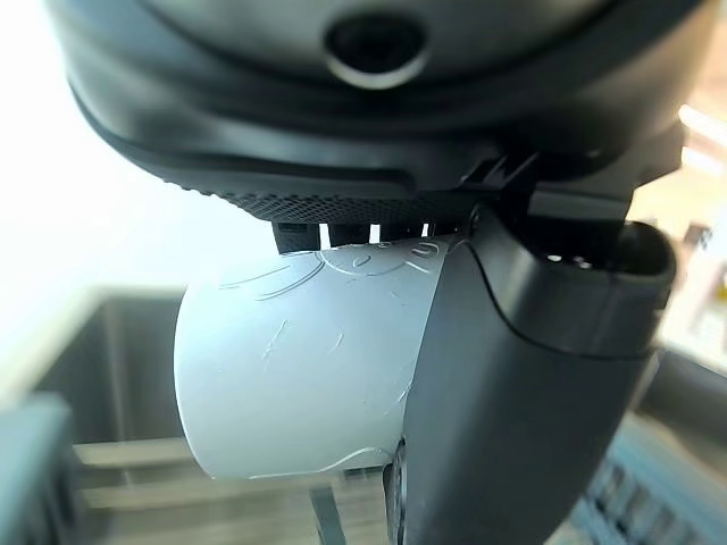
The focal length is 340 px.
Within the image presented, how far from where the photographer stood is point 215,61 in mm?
48

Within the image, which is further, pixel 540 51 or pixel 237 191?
pixel 237 191

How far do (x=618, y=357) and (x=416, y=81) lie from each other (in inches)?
2.37

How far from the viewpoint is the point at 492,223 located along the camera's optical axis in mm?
68

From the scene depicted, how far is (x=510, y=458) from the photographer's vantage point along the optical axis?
0.256 feet

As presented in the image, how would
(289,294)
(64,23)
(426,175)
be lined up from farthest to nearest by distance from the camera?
(289,294) → (426,175) → (64,23)

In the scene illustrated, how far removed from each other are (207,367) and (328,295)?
0.035 metres

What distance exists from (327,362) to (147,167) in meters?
0.058

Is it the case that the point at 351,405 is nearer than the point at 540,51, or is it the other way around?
the point at 540,51

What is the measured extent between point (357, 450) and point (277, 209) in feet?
0.232

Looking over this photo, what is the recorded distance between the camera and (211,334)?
0.085 m

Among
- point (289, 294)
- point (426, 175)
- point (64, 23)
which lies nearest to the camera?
point (64, 23)

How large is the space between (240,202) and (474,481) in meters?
0.087

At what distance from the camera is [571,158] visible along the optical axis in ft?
0.206

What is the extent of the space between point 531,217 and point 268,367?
71mm

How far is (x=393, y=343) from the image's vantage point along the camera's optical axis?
9.2 centimetres

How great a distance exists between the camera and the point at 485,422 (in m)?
0.075

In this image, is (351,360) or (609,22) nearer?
(609,22)

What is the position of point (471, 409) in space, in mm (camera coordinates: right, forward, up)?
(20, 75, -27)

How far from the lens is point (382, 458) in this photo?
0.330 ft

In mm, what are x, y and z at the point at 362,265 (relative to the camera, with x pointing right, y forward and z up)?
(-5, 95, 6)

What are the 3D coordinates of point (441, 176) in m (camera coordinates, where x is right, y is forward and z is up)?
(0.011, 0.064, 0.021)

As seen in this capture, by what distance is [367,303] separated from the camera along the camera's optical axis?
9.2 cm
